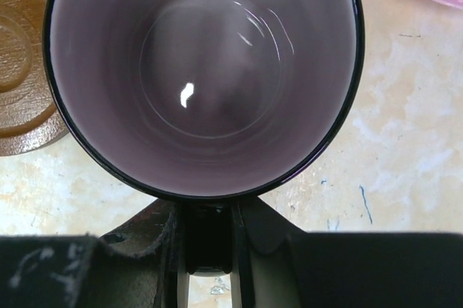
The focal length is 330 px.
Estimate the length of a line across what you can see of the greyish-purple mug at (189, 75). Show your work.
True span ≈ 8.7 cm
Endpoints: (48, 75), (360, 75)
Span in the image = 360 - 48 = 312 px
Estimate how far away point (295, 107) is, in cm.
11.8
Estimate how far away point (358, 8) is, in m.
0.088
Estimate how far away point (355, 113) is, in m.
0.186
